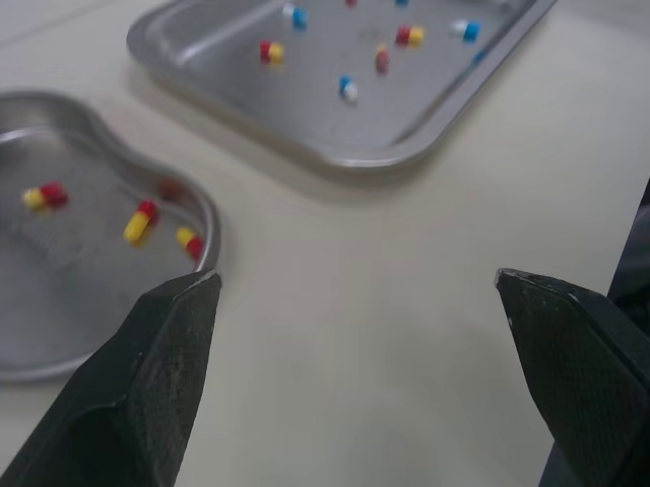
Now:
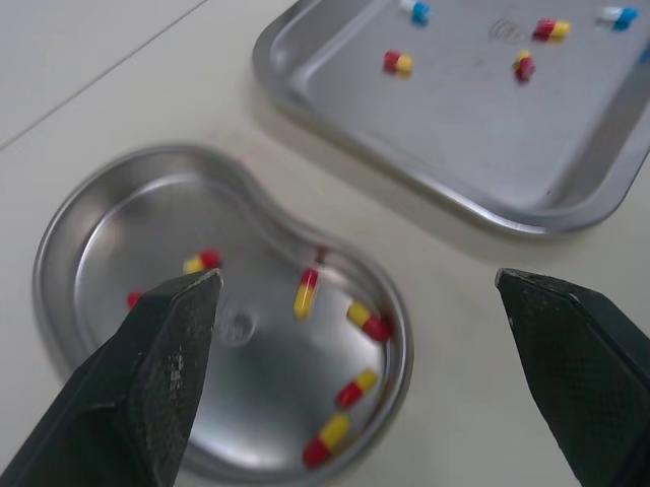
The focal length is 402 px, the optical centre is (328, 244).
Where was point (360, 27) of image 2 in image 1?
[244, 28]
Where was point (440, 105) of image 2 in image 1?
[304, 85]
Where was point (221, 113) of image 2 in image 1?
[100, 84]
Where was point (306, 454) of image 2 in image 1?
hidden
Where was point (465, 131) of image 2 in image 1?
[322, 104]
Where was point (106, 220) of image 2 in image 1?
out of view
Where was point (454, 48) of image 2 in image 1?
[325, 46]
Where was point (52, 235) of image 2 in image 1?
out of view
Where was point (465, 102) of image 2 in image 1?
[327, 84]
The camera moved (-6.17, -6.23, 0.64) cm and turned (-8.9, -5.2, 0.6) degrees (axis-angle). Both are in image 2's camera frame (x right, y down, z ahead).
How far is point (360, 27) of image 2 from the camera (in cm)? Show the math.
Match in image 1: (244, 28)
Lens distortion: small
Corrected for the turn = (244, 28) rotated by (8.9, 5.2, -0.6) degrees = (272, -55)
Disparity in x = 272 − 360 = -88 px
Pixels from centre = 272 − 328 = -56 px
Depth = (focal length × move right − pixels from centre × move ahead) ÷ disparity = (402 × (-6.17) − (-56) × 0.64) ÷ (-88) = (-2480.34 − (-35.84)) ÷ (-88) = -2444.5 ÷ (-88) = 27.8 cm
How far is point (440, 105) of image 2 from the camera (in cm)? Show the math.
Match in image 1: (304, 85)
Lens distortion: small
Corrected for the turn = (304, 85) rotated by (8.9, 5.2, -0.6) degrees = (338, 8)
Disparity in x = 338 − 440 = -102 px
Pixels from centre = 338 − 328 = 10 px
Depth = (focal length × move right − pixels from centre × move ahead) ÷ disparity = (402 × (-6.17) − 10 × 0.64) ÷ (-102) = (-2480.34 − 6.4) ÷ (-102) = -2486.74 ÷ (-102) = 24.4 cm
